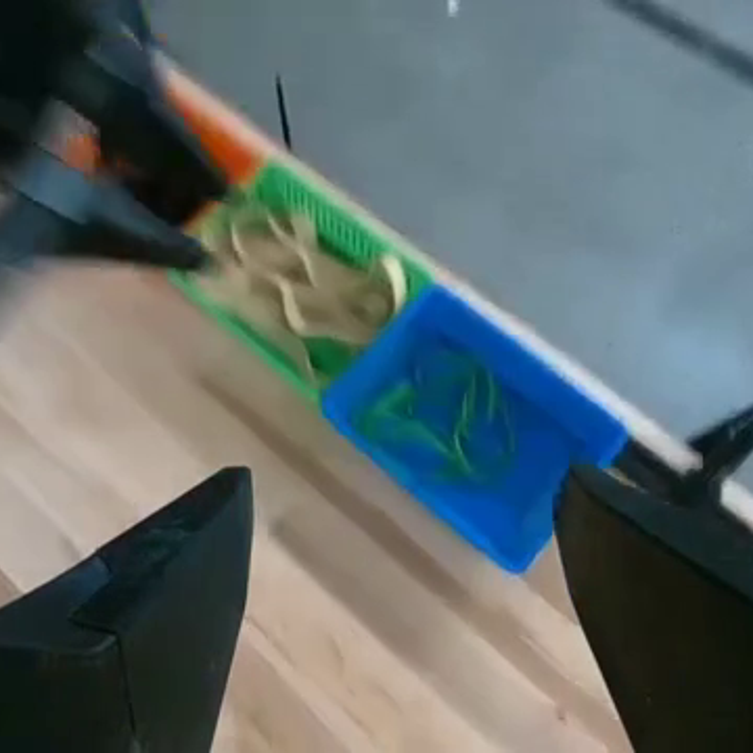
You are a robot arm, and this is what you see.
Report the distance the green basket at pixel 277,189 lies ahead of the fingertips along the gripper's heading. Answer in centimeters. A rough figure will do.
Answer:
About 41 centimeters.
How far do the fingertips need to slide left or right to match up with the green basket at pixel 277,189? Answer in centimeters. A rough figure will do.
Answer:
Left: 6 centimeters.
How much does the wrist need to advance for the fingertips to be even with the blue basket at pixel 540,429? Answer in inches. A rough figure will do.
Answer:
About 13 inches.
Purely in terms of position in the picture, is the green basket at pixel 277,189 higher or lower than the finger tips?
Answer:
Higher.
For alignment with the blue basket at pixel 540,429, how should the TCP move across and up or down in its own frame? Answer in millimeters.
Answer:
Right: 118 millimeters, down: 137 millimeters.
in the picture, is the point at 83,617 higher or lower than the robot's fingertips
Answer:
Lower.
